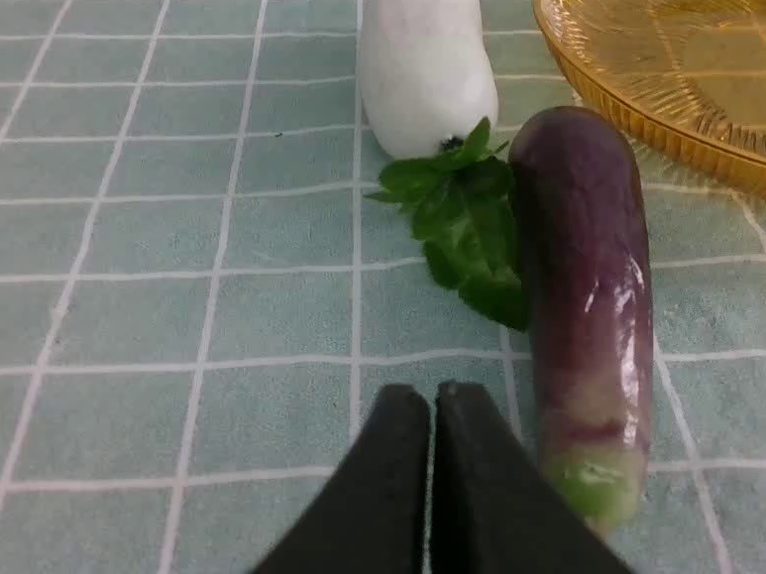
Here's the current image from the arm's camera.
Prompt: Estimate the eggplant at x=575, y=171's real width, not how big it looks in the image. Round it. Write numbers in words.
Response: three centimetres

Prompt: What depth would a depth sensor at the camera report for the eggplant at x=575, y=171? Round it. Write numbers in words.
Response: twenty-seven centimetres

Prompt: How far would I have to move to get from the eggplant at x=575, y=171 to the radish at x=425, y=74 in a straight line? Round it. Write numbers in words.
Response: six centimetres

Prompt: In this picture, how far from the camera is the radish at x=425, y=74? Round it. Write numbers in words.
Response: thirty centimetres

